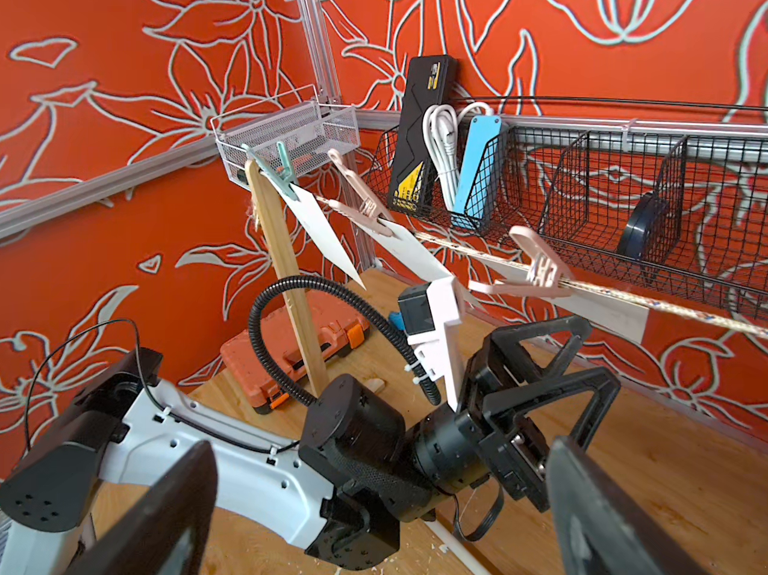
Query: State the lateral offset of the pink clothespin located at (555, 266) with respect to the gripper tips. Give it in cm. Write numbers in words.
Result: Right nine centimetres
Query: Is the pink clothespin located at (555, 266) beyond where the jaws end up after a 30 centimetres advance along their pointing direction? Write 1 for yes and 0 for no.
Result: 0
